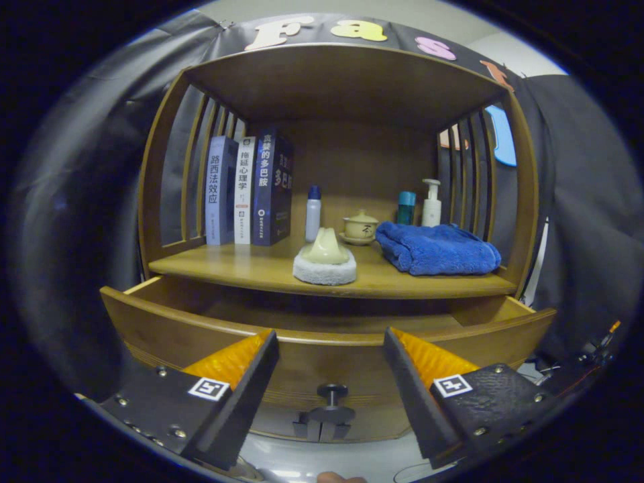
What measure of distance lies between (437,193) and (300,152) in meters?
0.373

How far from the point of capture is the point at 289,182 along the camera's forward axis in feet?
1.721

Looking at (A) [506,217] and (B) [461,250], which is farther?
(A) [506,217]

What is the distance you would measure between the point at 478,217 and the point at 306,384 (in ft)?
1.359

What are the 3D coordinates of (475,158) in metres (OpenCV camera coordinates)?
(0.297, -0.192, 0.323)

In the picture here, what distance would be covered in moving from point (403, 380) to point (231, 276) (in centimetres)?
21.8

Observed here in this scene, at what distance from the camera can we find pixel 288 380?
0.465 feet

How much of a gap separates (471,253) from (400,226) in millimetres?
149

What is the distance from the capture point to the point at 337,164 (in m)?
0.542

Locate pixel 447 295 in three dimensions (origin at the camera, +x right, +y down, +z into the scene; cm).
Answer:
(14.8, 7.2, 22.3)

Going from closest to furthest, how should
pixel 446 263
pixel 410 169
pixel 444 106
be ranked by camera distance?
1. pixel 446 263
2. pixel 444 106
3. pixel 410 169

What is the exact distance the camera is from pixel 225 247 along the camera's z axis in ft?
1.276

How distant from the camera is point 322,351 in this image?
139 millimetres

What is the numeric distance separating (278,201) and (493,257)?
0.421m

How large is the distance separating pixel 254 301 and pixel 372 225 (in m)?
0.298

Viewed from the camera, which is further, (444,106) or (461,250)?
(444,106)

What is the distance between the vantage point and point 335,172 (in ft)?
1.795

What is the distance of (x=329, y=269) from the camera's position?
235 millimetres

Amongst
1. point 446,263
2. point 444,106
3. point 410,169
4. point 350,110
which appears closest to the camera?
point 446,263

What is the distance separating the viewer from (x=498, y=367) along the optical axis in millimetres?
57

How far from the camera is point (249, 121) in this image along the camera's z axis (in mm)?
509

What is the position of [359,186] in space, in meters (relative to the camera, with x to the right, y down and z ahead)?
(0.097, -0.164, 0.550)
